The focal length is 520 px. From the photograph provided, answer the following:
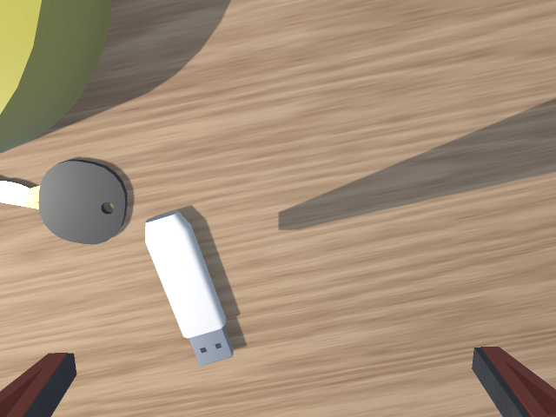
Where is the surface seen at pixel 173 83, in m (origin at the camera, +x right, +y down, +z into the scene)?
(-0.032, -0.038, 0.157)

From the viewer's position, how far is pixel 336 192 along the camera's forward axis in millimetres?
167

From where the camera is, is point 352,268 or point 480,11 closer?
point 480,11

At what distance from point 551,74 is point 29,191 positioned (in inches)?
6.51

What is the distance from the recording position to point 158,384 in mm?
185

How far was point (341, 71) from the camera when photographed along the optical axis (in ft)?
0.514

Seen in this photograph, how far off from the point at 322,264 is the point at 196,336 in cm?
4.9

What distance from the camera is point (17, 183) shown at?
0.530 ft

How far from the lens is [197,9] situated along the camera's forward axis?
151mm

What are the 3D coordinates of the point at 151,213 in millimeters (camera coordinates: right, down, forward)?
(-41, 2, 168)

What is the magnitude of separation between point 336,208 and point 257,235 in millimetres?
27

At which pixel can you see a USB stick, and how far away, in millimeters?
(188,286), 167 millimeters

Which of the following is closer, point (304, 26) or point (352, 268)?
point (304, 26)

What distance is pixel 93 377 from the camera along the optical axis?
0.603 feet

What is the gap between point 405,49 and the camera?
0.509ft

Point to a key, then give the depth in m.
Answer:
[74, 201], 0.163 m

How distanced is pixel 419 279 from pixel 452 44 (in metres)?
0.076

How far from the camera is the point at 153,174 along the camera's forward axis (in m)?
0.164
